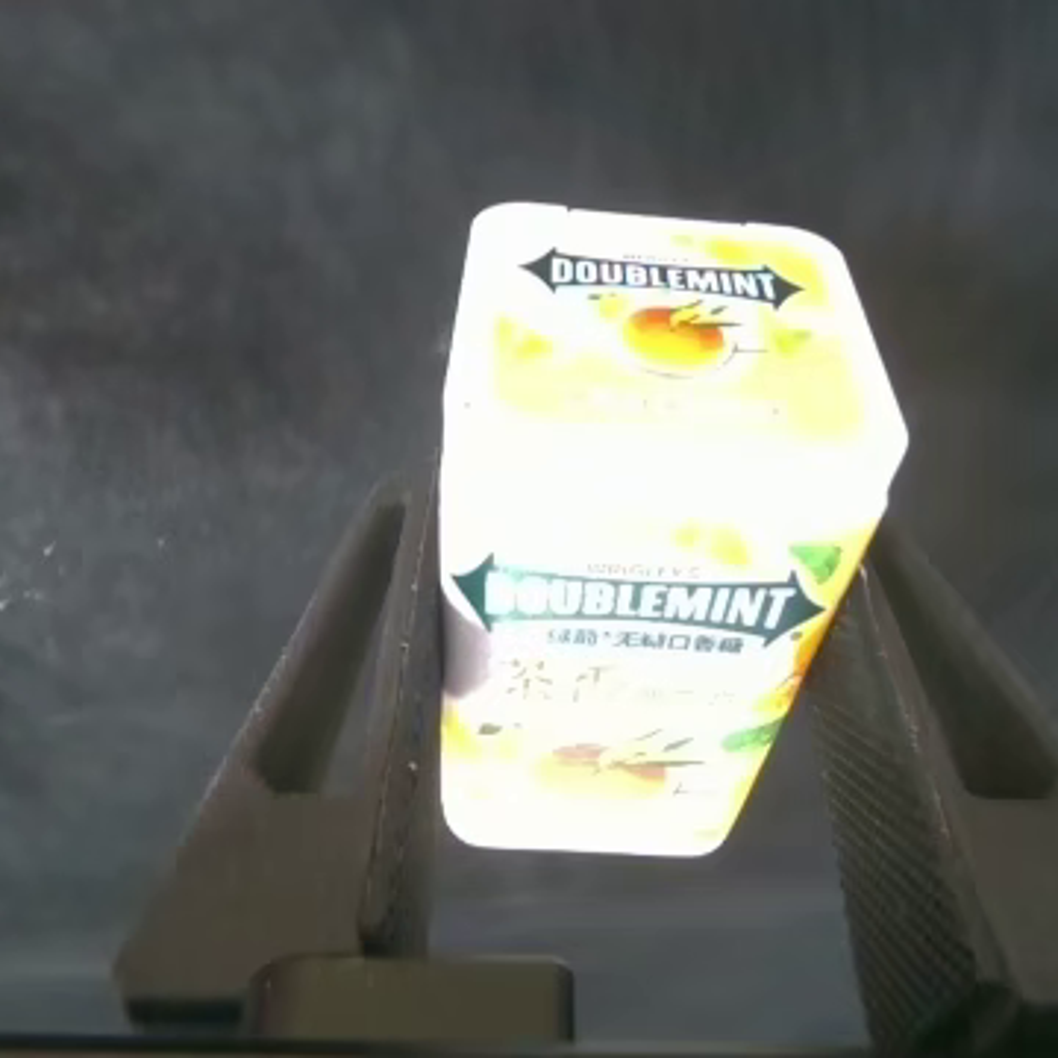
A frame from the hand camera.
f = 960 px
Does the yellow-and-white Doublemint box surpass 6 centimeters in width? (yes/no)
no
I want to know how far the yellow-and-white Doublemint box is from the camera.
8.4 centimeters
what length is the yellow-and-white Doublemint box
8.1 centimeters
